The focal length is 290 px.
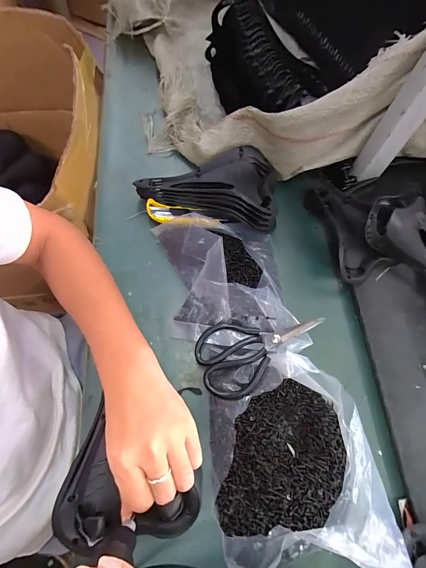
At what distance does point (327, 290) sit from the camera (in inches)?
20.23

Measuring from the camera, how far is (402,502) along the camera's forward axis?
1.240 ft

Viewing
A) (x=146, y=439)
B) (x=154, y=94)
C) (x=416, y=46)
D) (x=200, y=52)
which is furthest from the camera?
(x=200, y=52)

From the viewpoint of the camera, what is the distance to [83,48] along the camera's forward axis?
65.9 centimetres

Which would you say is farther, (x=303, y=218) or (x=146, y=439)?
(x=303, y=218)

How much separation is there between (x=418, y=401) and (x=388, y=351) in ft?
0.249

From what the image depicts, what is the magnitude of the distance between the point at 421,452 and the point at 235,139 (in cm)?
56.7

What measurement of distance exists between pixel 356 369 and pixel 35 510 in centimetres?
51.4

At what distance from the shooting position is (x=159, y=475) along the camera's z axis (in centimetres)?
25.8

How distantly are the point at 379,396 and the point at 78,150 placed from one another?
26.47 inches

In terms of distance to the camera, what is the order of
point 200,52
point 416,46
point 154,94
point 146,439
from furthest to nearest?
point 200,52 > point 154,94 > point 416,46 > point 146,439

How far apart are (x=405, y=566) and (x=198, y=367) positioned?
1.045 feet

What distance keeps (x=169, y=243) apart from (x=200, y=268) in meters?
0.077

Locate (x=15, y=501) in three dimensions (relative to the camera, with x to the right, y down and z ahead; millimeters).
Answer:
(-266, 293, 388)

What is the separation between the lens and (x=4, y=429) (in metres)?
0.345

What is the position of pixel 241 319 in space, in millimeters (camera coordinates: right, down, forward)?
(43, 54, 440)

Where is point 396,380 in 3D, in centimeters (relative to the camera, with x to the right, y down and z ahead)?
(27.0, 14.3, 42.4)

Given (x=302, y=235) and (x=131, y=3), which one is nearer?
(x=302, y=235)

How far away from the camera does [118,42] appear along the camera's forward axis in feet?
2.355

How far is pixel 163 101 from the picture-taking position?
0.628m

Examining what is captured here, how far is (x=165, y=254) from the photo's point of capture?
0.509 metres

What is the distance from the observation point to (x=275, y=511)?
35.8cm

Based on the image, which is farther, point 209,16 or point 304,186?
point 209,16
